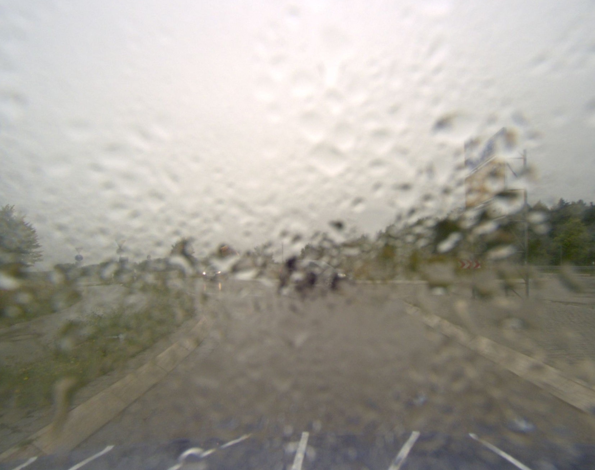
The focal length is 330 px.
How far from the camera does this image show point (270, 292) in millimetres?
16155

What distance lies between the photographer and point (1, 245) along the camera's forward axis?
2505cm

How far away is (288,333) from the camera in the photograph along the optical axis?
7.28 m

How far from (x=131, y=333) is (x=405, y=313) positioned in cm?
672

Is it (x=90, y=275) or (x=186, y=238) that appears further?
(x=90, y=275)

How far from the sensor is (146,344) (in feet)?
19.7

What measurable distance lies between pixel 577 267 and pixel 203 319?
49.8m

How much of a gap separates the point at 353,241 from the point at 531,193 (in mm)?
24149

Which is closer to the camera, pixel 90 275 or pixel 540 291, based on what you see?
pixel 540 291

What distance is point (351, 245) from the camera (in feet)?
108

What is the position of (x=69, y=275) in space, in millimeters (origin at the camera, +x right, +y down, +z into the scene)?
(-33026, 5990, 47939)

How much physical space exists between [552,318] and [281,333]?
19.5ft

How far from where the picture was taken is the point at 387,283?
18150 mm

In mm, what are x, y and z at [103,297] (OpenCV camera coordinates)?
(-8256, 2690, 13948)

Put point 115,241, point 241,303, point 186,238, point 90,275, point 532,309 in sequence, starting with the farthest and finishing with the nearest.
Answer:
point 90,275
point 186,238
point 115,241
point 241,303
point 532,309

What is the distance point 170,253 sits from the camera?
47.3 m

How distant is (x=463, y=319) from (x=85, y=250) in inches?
1287

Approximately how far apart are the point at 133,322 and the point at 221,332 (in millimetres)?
2078

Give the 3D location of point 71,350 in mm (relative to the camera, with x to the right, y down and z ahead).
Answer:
(-3701, 1899, 5288)

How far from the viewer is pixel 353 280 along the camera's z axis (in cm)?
1914

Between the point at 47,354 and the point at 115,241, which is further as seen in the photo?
the point at 115,241

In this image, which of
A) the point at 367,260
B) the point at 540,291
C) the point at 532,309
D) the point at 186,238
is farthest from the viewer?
the point at 186,238

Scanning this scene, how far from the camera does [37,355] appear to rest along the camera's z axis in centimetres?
529
